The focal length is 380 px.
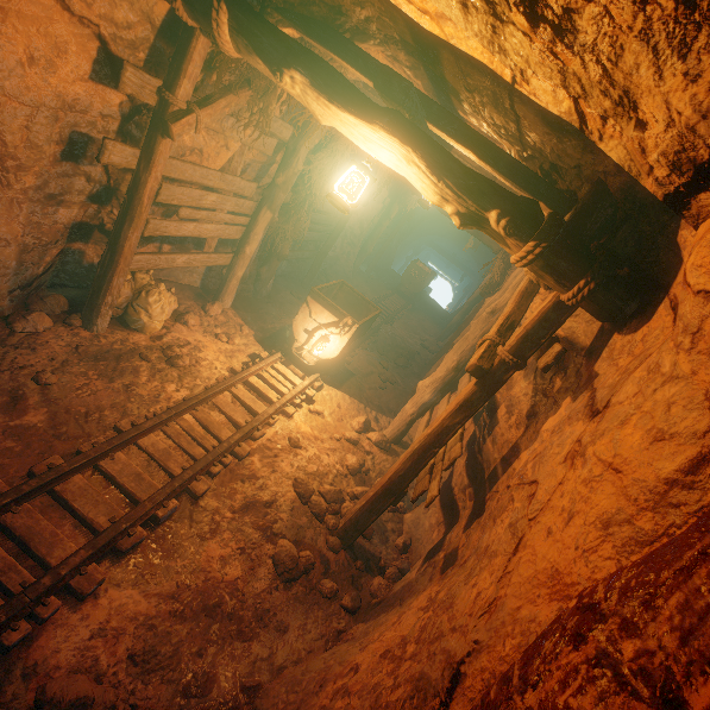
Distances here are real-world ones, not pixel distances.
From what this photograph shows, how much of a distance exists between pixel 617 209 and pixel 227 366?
207 inches

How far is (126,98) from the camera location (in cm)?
398

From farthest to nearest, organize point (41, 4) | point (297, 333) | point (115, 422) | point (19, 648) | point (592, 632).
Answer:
1. point (297, 333)
2. point (115, 422)
3. point (41, 4)
4. point (19, 648)
5. point (592, 632)

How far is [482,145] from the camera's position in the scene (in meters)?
3.33

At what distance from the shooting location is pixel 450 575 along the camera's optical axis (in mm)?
3172

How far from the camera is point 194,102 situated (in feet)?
13.1

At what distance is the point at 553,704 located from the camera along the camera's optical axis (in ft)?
4.11

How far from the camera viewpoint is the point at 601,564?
161 cm

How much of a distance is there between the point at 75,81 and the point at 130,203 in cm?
113

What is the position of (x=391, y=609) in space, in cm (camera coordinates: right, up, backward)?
(34, -236, -351)

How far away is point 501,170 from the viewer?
10.9ft

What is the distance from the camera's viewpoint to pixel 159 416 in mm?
4325

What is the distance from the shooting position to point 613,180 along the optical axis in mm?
2783

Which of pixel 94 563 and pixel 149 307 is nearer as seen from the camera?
pixel 94 563

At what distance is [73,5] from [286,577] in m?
5.28

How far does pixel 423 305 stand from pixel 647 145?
16674mm

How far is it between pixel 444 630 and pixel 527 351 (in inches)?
86.0

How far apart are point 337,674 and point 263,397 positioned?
12.5 feet

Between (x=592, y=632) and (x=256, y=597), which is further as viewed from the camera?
(x=256, y=597)

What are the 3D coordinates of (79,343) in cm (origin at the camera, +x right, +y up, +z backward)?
(-338, 15, -475)

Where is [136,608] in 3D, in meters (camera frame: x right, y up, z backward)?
(-1.69, -1.96, -2.98)

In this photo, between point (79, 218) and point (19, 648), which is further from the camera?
point (79, 218)

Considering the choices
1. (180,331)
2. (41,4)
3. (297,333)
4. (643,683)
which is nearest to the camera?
(643,683)
